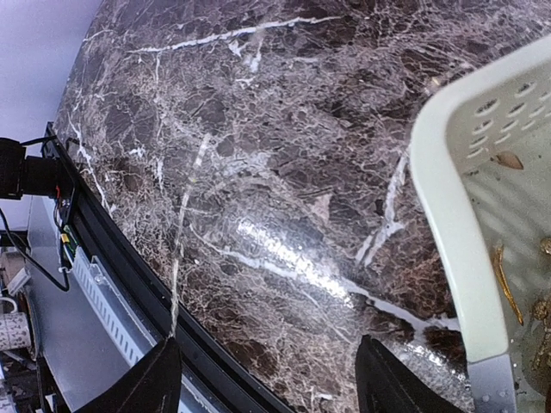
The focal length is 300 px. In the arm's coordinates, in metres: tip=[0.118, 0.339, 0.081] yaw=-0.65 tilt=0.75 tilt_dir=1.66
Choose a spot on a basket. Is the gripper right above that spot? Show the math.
Basket: at (483, 204)
Going straight down, the gripper lands at: (338, 308)
Gap right in the picture ~ 0.077 m
Gap up in the picture ~ 0.054 m
Picture right, in the arm's axes = (cos(yaw), sin(yaw)) = (cos(-0.65), sin(-0.65)) = (0.796, -0.605)
Picture up, in the arm's axes = (-sin(yaw), cos(yaw)) = (0.605, 0.796)
Move = gap right * picture right + gap up * picture up = 0.077 * (0.796, -0.605) + 0.054 * (0.605, 0.796) = (0.094, -0.004) m
Target = tip + move = (0.118, 0.339) + (0.094, -0.004) = (0.212, 0.335) m
Distance to move = sqrt(0.094**2 + (-0.004)**2) = 0.094 m
Lined up (within 0.02 m)? 0.094 >= 0.02, so no
